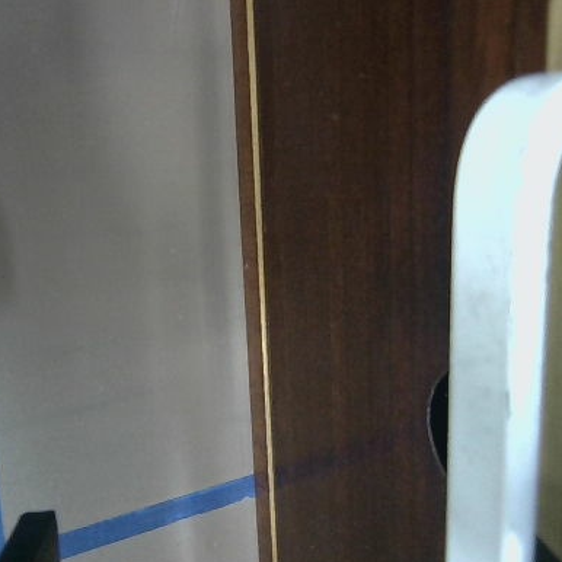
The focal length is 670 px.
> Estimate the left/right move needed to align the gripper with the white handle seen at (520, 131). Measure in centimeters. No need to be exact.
4 to the right
